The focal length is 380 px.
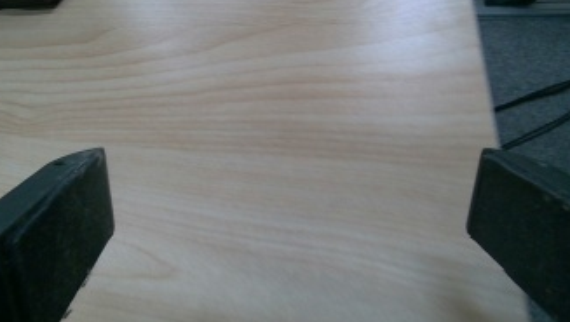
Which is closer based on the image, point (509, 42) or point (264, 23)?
point (264, 23)

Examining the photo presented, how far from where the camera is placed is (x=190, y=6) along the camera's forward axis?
222 mm

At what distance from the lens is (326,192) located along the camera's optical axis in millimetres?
137

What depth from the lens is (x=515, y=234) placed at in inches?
3.22

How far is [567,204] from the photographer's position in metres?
0.070

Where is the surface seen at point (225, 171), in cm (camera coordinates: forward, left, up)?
(14.8, 2.3, -0.4)

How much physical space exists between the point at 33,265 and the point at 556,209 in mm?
91

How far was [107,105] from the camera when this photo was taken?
17.8 centimetres

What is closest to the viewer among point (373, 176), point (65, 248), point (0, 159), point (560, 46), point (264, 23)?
point (65, 248)

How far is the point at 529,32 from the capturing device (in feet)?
3.962

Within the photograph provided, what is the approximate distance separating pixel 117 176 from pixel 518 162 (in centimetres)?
13.7

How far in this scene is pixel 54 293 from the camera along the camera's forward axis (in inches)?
2.63

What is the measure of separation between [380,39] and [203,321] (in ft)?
0.470

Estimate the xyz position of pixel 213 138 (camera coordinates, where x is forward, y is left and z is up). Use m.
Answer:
(0.158, 0.030, 0.010)

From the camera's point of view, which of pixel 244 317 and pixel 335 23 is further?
pixel 335 23

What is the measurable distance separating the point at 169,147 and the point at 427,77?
113mm

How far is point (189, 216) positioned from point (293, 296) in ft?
0.156

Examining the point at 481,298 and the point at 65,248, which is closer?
the point at 65,248

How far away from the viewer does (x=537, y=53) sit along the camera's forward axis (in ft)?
3.774

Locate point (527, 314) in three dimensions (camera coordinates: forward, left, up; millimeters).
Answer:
(110, -66, -42)

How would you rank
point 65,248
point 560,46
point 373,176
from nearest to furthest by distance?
point 65,248 < point 373,176 < point 560,46

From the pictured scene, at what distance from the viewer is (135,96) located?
0.180 metres

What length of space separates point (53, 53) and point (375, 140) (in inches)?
7.59
